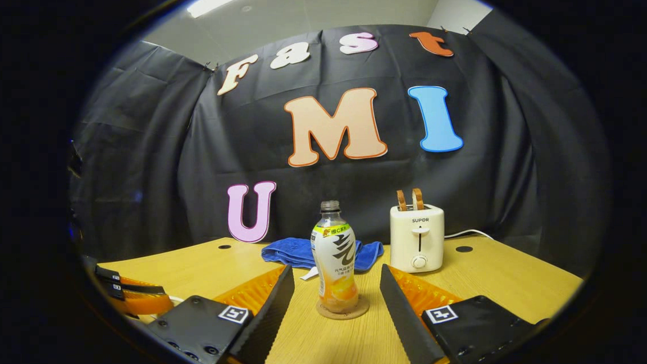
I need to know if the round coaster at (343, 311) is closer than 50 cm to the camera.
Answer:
yes
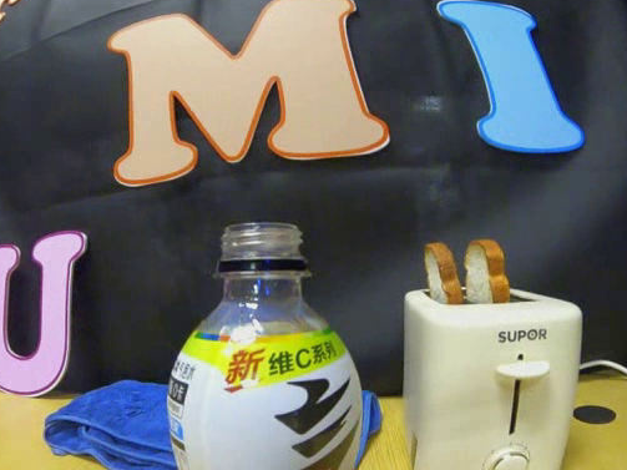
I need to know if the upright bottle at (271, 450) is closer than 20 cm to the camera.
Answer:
yes
